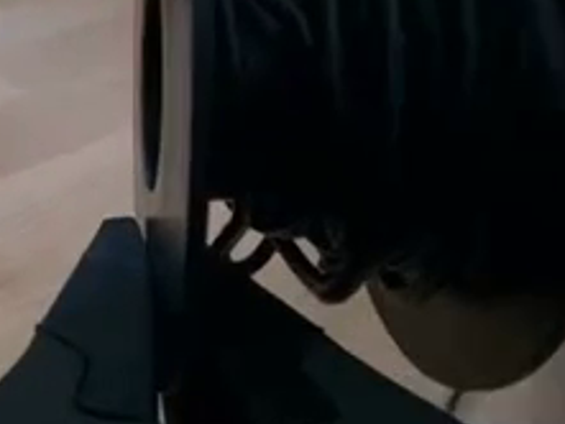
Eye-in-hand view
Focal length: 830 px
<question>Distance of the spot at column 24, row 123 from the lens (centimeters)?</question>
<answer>34.0</answer>
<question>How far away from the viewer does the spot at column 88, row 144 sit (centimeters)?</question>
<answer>33.9</answer>
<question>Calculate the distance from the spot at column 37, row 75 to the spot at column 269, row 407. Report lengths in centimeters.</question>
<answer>33.6</answer>
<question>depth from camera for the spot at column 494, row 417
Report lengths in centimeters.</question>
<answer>27.8</answer>
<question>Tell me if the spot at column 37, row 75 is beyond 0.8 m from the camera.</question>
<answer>nope</answer>
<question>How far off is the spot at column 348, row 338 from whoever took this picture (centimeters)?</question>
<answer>28.8</answer>
